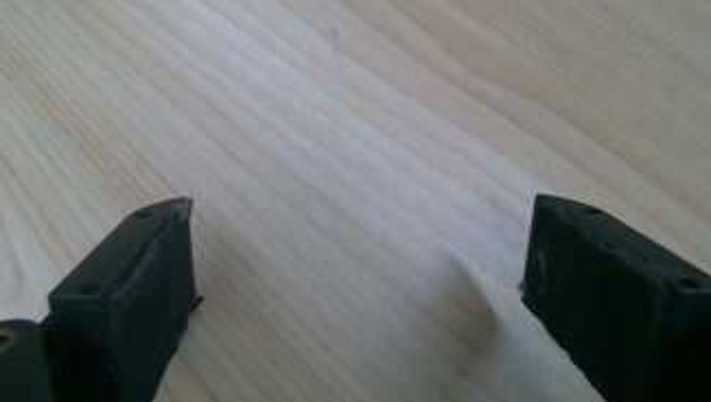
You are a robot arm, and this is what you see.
Pixel <534, 49> nearer to the lens than pixel <456, 346>?
no
Which sits closer to the camera, pixel <127, 40> or pixel <517, 5>, in this frame?
It's pixel <127, 40>.
nearer the camera? pixel <534, 232> or pixel <427, 51>
Pixel <534, 232> is closer to the camera.
What's the range from the camera to pixel <639, 53>?
Approximately 6.2 inches.
Not the pixel distance, the real one: how far is pixel <534, 49> from pixel <517, 5>?
~0.7 inches
